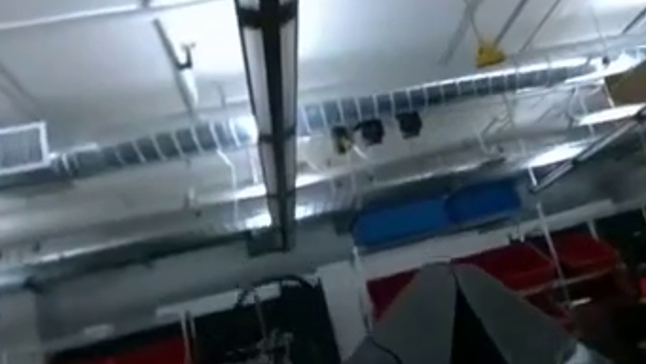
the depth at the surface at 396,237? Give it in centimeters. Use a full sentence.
Looking through the camera, the surface at 396,237 is about 338.4 cm away.
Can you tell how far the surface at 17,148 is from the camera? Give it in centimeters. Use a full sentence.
The z-distance from the camera to the surface at 17,148 is 367.3 cm.
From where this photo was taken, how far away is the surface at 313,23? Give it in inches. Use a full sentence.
From where the picture was taken, the surface at 313,23 is about 138.2 in away.
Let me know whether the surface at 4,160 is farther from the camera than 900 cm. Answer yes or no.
no
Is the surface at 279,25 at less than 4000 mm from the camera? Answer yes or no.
yes
